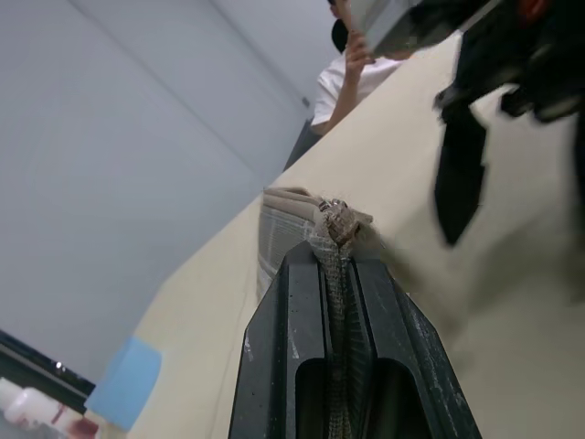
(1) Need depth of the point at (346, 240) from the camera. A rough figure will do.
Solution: About 3 inches
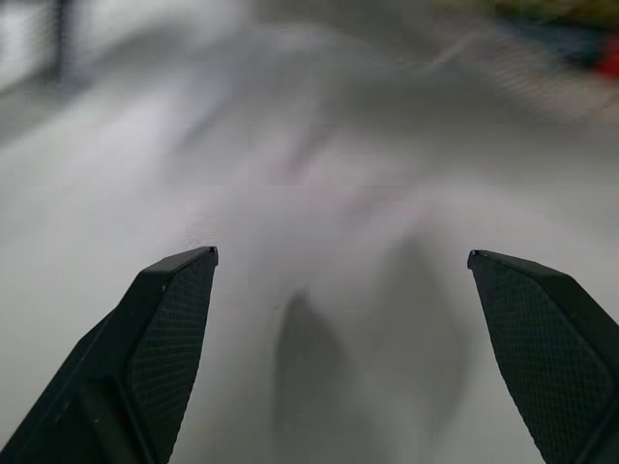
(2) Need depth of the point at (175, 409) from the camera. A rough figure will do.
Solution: About 3 inches
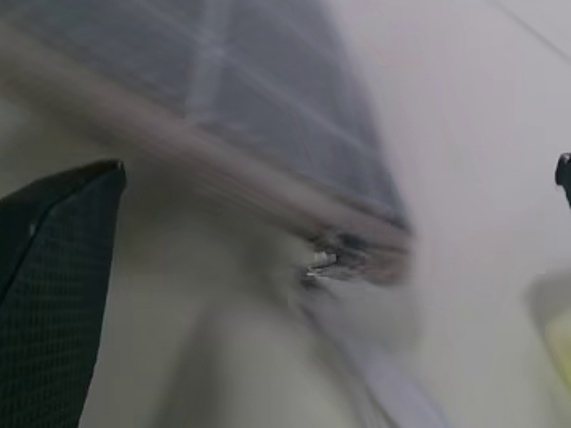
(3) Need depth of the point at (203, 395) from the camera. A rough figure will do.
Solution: About 5 inches
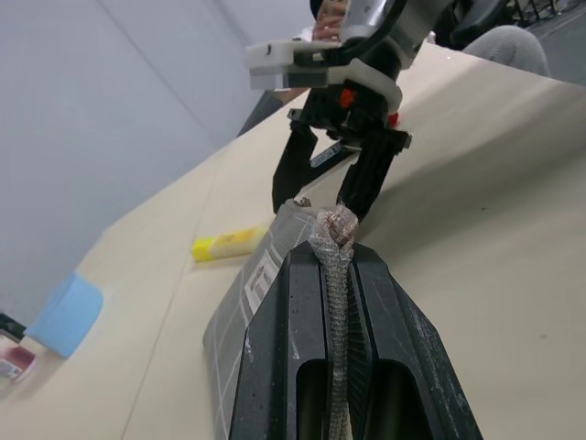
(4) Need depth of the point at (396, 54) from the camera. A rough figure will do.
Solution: About 9 inches
